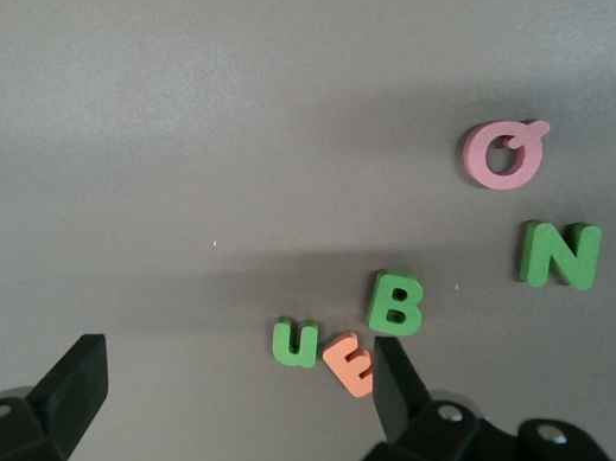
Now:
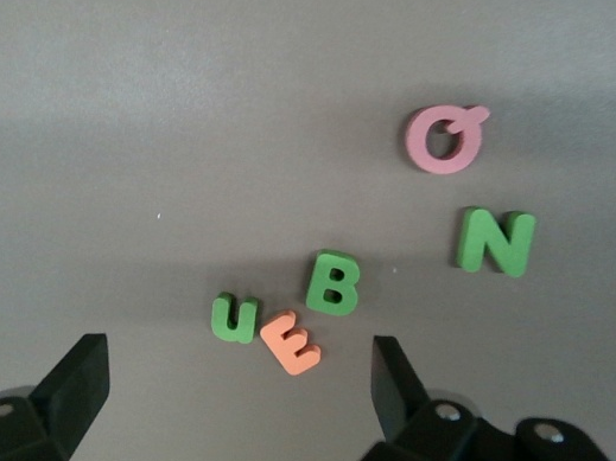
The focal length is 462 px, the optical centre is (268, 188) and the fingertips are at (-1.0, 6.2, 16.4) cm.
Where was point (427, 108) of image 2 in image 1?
[486, 124]
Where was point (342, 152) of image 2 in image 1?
[399, 171]
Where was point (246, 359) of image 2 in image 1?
[309, 383]
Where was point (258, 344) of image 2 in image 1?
[321, 367]
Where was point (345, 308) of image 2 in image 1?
[409, 328]
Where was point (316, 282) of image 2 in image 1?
[378, 303]
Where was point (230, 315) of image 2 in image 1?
[291, 339]
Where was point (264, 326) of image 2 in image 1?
[326, 349]
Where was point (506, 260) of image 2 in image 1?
[572, 272]
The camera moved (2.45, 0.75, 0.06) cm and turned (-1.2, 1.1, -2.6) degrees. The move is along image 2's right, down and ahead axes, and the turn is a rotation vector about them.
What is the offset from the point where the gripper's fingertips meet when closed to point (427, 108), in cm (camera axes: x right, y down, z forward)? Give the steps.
Same point in image 1: (486, 124)
Lens distortion: small
With the camera's turn undone = (486, 124) rotated by (1.2, -1.1, 2.6) degrees = (479, 124)
Disparity in x = 479 − 427 = 52 px
Pixels from centre = 479 − 268 = 211 px
Depth = (focal length × move right − pixels from centre × move ahead) / disparity = (462 × 2.45 − 211 × 0.06) / 52 = (1131.9 − 12.66) / 52 = 1119.24 / 52 = 21.5 cm
Right of the camera = (x − centre x) × depth / focal length = (427 − 268) × 21.5 / 462 = 7.4 cm
Down from the camera = (y − centre y) × depth / focal length = (108 − 188) × 21.5 / 462 = -3.7 cm
Offset = (right, down, depth) − fingertips = (7.4, -3.7, 21.5) − (-1.0, 6.2, 16.4) = (8.4, -9.9, 5.1) cm
Between the fingers? no
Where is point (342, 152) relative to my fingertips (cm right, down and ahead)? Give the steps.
Same point in image 1: (399, 171)
Lens distortion: small
With the camera's turn undone = (399, 171) rotated by (1.2, -1.1, 2.6) degrees = (390, 167)
Disparity in x = 390 − 342 = 48 px
Pixels from centre = 390 − 268 = 122 px
Depth = (focal length × move right − pixels from centre × move ahead) / disparity = (462 × 2.45 − 122 × 0.06) / 48 = (1131.9 − 7.32) / 48 = 1124.58 / 48 = 23.4 cm
Right of the camera = (x − centre x) × depth / focal length = (342 − 268) × 23.4 / 462 = 3.7 cm
Down from the camera = (y − centre y) × depth / focal length = (152 − 188) × 23.4 / 462 = -1.8 cm
Offset = (right, down, depth) − fingertips = (3.7, -1.8, 23.4) − (-1.0, 6.2, 16.4) = (4.7, -8.0, 7.0) cm
Between the fingers? no
